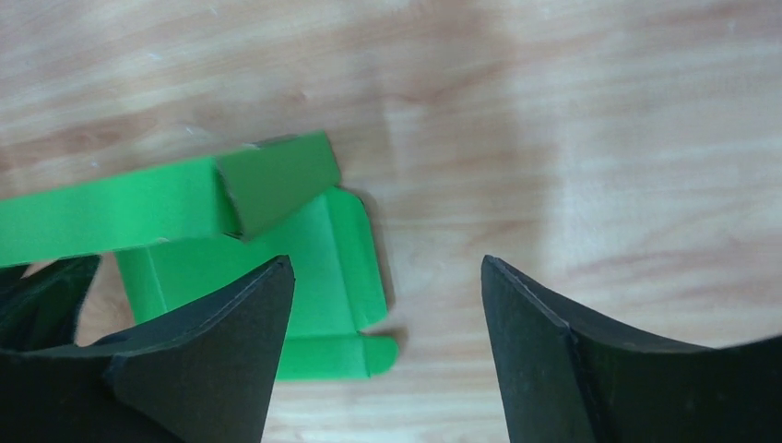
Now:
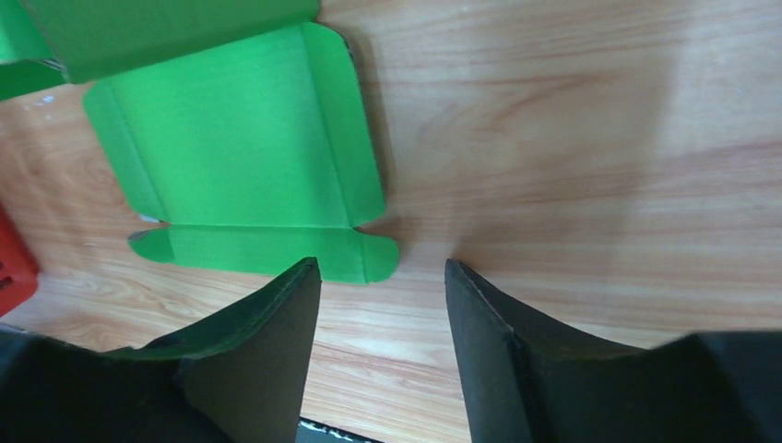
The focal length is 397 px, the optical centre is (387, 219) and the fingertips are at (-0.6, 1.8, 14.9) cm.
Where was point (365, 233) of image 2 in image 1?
[367, 335]
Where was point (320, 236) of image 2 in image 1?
[331, 342]
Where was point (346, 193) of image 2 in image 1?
[352, 303]
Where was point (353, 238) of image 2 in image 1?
[356, 338]
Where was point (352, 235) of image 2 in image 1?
[360, 339]
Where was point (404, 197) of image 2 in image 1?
[401, 305]
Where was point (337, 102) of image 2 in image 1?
[348, 237]
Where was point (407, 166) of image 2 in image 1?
[402, 282]
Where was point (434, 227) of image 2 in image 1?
[424, 325]
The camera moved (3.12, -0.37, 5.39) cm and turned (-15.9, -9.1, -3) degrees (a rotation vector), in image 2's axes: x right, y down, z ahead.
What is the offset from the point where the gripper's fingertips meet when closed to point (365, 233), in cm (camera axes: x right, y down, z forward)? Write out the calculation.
Match in image 1: (367, 335)
Lens distortion: small
Without the rotation = (367, 335) rotated by (15.9, 9.1, 3) degrees = (427, 222)
Disparity in x = 427 - 365 = 62 px
Pixels from centre = 427 - 387 = 40 px
Depth = (focal length × move right - pixels from centre × move ahead) / disparity = (397 × 3.12 - 40 × 5.39) / 62 = (1238.64 - 215.6) / 62 = 1023.04 / 62 = 16.5 cm
Right of the camera = (x - centre x) × depth / focal length = (365 - 387) × 16.5 / 397 = -0.9 cm
Down from the camera = (y - centre y) × depth / focal length = (233 - 219) × 16.5 / 397 = 0.6 cm
Offset = (right, down, depth) - fingertips = (-0.9, 0.6, 16.5) - (-0.6, 1.8, 14.9) = (-0.3, -1.2, 1.6) cm
Between the fingers? no
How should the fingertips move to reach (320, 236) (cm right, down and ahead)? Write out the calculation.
Match in image 1: (331, 342)
Lens distortion: small
Without the rotation = (331, 342) rotated by (15.9, 9.1, 3) degrees = (393, 226)
Disparity in x = 393 - 320 = 73 px
Pixels from centre = 393 - 387 = 6 px
Depth = (focal length × move right - pixels from centre × move ahead) / disparity = (397 × 3.12 - 6 × 5.39) / 73 = (1238.64 - 32.34) / 73 = 1206.3 / 73 = 16.5 cm
Right of the camera = (x - centre x) × depth / focal length = (320 - 387) × 16.5 / 397 = -2.8 cm
Down from the camera = (y - centre y) × depth / focal length = (236 - 219) × 16.5 / 397 = 0.7 cm
Offset = (right, down, depth) - fingertips = (-2.8, 0.7, 16.5) - (-0.6, 1.8, 14.9) = (-2.2, -1.1, 1.6) cm
Between the fingers? no
